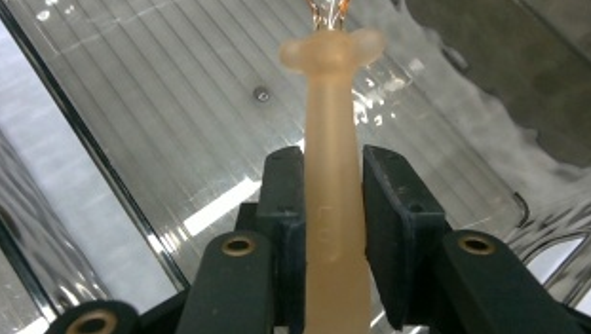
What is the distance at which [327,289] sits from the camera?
0.275ft

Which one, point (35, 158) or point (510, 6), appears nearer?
point (510, 6)

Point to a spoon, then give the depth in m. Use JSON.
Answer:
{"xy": [331, 171], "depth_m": 0.085}

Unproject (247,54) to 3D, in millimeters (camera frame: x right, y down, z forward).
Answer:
(-25, -59, 212)

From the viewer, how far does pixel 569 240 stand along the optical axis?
148 millimetres

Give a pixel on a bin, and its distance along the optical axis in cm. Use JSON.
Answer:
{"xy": [181, 74], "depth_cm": 20.1}

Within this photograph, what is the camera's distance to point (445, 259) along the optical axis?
0.222 feet

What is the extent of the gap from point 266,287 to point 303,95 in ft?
0.51

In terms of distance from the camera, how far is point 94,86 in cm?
19.2

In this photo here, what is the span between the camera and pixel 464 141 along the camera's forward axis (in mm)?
213

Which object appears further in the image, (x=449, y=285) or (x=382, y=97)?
(x=382, y=97)

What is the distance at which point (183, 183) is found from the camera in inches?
7.17

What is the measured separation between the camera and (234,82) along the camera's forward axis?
0.670 ft

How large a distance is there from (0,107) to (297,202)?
0.17 m

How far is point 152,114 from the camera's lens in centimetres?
19.1

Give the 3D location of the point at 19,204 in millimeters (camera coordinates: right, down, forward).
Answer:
(-83, 11, 124)

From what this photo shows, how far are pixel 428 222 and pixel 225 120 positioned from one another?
14.0cm

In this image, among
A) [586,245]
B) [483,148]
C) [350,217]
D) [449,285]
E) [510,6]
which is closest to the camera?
[449,285]

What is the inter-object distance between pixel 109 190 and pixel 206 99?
60 mm
